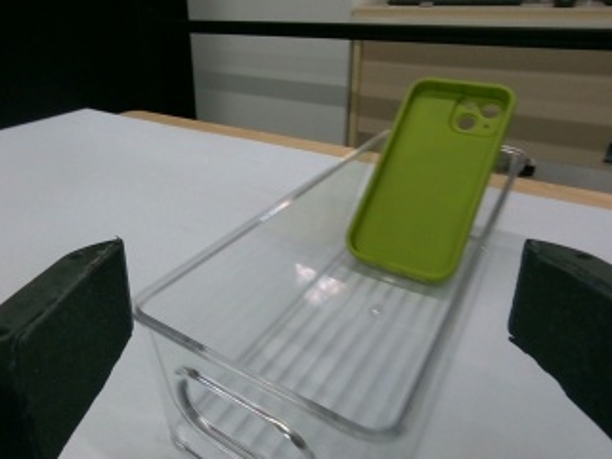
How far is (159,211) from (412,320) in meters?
0.237

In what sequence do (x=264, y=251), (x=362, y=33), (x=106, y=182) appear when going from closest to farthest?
1. (x=264, y=251)
2. (x=106, y=182)
3. (x=362, y=33)

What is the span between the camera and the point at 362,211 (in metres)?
0.302

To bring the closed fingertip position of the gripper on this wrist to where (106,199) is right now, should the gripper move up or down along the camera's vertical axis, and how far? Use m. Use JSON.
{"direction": "up", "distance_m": 0.036}

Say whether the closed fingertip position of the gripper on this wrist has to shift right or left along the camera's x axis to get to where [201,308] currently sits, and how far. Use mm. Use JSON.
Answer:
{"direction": "left", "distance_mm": 49}

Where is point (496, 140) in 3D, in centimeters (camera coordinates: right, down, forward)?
(12.8, -6.0, 28.8)

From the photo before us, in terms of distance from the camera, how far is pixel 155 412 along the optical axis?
7.39 inches

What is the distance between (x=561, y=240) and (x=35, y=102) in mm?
1476

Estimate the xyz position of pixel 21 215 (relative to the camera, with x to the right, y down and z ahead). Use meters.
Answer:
(-0.252, -0.013, 0.351)

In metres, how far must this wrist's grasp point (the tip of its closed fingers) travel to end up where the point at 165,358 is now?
0.074

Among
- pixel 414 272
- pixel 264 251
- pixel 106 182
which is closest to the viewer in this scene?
pixel 264 251

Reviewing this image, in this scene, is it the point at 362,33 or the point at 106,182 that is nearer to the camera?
the point at 106,182

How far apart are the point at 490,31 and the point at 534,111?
42.1cm

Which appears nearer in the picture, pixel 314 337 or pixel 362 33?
pixel 314 337

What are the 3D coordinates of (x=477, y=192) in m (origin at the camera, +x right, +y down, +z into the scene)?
(0.114, -0.025, 0.284)

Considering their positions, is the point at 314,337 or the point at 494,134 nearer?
the point at 314,337

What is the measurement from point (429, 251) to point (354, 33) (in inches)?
39.63

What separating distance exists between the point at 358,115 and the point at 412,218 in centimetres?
135.9

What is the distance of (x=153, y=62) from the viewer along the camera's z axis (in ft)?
5.027

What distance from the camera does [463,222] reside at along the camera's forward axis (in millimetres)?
281

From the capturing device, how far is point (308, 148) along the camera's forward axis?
1.914 ft

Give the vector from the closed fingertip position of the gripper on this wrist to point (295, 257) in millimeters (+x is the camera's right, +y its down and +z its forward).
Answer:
(-9, 8, 132)

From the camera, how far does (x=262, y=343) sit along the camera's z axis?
22.6 centimetres

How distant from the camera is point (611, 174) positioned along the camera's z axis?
125.9 cm

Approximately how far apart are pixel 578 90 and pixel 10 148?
4.498 feet

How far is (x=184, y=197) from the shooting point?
0.390m

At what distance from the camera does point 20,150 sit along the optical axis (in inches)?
19.79
